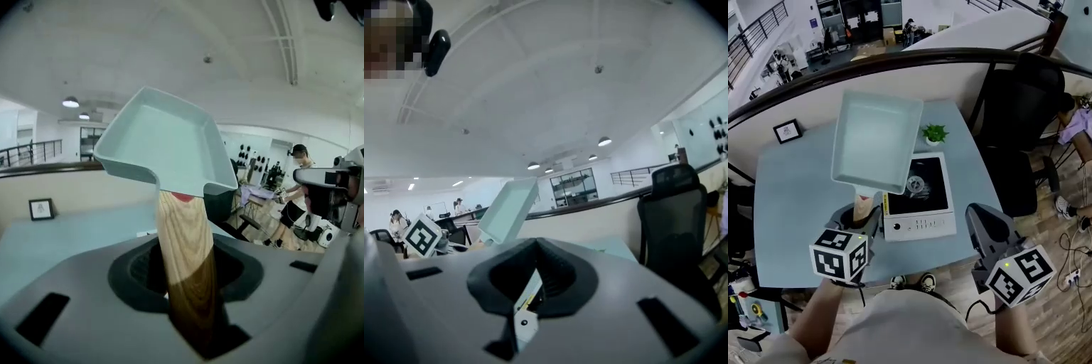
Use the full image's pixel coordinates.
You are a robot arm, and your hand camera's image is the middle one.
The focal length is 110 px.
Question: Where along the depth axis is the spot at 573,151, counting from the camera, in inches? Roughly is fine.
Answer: The depth is 270 inches.

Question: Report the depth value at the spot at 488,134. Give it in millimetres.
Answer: It's roughly 3249 millimetres from the lens.

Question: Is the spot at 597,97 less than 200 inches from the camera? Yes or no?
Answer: Yes.

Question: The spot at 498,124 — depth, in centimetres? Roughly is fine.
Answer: Close to 302 centimetres.

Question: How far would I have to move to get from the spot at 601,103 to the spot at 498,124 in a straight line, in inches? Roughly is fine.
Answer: Roughly 141 inches in a straight line.

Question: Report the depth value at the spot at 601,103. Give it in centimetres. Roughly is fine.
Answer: The camera is 306 centimetres from the spot at 601,103.

